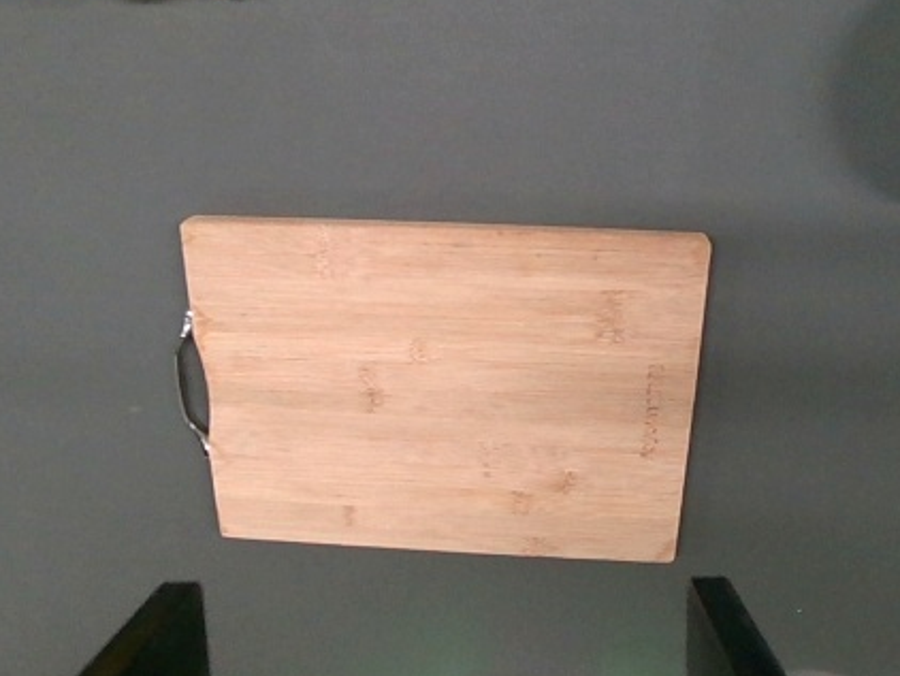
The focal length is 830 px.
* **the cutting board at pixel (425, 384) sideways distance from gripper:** 4 cm left.
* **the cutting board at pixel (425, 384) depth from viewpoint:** 55 cm.
